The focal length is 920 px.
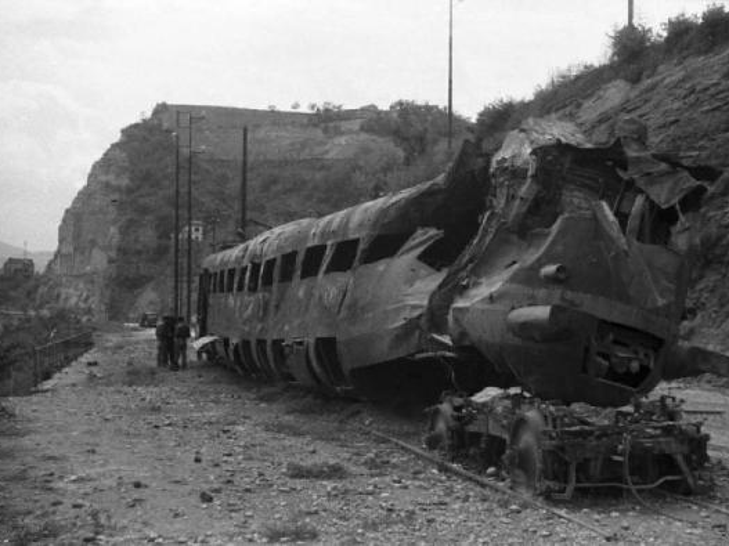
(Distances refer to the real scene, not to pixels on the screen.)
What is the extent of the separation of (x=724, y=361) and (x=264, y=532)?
5268mm

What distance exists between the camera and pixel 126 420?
14.4 metres

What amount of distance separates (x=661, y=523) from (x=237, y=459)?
506 cm

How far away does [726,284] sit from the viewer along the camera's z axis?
23067mm

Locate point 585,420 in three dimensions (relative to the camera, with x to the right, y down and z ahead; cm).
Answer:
(202, 135, 833)

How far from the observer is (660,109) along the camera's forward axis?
1155 inches

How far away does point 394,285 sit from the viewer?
12369 mm

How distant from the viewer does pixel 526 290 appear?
924cm

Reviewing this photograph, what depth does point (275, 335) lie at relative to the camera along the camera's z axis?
1719 cm

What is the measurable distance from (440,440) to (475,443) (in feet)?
2.05

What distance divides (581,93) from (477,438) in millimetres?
30794

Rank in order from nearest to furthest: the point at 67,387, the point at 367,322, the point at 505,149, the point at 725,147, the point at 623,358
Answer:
the point at 623,358
the point at 505,149
the point at 367,322
the point at 67,387
the point at 725,147

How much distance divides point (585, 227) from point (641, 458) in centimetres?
232

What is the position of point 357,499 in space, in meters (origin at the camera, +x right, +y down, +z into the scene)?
(-0.06, 2.06, 8.33)

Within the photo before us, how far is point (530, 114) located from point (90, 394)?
28.3 meters

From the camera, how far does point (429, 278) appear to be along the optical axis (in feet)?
39.2

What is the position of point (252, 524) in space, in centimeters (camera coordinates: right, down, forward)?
(-90, 202, 739)

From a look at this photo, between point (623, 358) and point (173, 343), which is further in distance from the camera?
point (173, 343)

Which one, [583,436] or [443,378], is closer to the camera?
[583,436]

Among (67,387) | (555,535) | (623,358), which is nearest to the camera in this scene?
(555,535)

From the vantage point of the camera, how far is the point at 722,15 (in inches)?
1260

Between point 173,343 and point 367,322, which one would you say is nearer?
point 367,322

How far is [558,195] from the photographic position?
10076 millimetres
